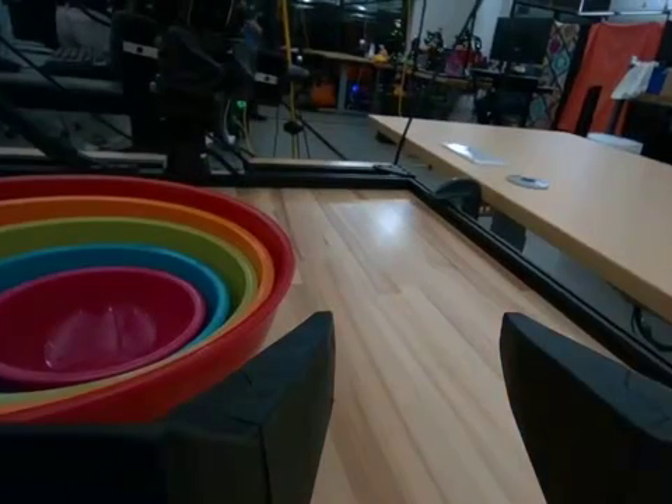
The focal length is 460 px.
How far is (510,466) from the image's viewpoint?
273 millimetres

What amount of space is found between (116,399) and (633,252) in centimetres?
57.0

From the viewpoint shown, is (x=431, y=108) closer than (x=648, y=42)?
No

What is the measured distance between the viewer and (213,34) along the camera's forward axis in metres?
0.52

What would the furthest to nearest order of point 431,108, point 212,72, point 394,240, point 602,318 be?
1. point 431,108
2. point 394,240
3. point 212,72
4. point 602,318

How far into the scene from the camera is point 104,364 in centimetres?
28.0

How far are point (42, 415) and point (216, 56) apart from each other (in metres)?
0.46

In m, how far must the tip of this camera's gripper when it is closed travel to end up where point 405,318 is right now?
0.32

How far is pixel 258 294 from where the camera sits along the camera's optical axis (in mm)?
260

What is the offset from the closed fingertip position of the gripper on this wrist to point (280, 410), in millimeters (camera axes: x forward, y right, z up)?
(-41, -27, -4)

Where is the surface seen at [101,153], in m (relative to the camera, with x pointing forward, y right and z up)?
(0.779, -0.384, 0.163)

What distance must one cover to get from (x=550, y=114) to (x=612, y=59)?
661 mm

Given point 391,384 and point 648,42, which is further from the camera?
point 648,42

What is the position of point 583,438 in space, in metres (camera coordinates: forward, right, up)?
(0.069, 0.039, -0.030)

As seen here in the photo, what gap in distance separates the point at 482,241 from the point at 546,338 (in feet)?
1.74

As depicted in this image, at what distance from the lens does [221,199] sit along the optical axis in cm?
34.3

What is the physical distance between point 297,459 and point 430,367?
0.29m

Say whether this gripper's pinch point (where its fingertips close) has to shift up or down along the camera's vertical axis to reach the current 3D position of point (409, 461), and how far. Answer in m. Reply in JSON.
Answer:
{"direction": "down", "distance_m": 0.108}

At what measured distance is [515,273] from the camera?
1.720 ft

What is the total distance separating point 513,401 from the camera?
0.10m

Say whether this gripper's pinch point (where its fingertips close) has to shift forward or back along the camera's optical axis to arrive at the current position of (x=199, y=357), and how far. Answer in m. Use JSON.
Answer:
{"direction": "forward", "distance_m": 0.078}

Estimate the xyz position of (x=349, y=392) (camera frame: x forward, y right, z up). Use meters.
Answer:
(0.323, 0.010, -0.100)

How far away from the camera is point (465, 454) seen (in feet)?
0.92

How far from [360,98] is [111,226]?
5.31 metres

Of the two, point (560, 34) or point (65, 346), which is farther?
point (560, 34)

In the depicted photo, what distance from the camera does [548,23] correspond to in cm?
415.5

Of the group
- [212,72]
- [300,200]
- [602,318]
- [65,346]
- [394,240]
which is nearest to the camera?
[65,346]
